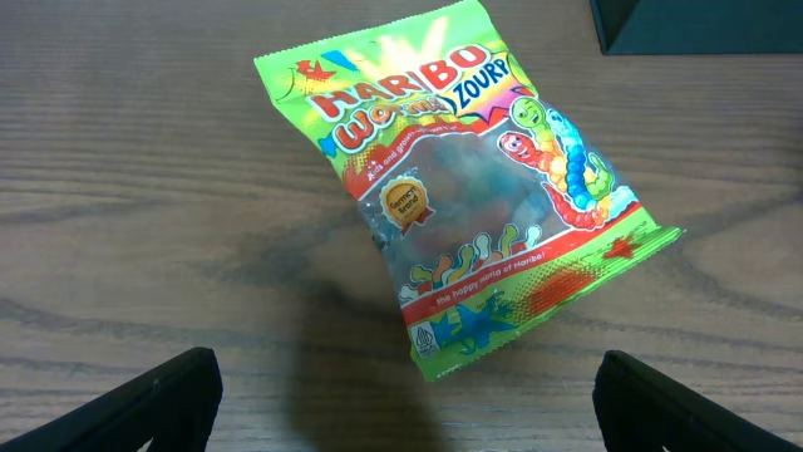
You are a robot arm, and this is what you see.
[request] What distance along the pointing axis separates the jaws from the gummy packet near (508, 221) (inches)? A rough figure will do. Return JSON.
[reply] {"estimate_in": 4}
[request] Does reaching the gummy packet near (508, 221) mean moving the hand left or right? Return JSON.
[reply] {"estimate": "right"}
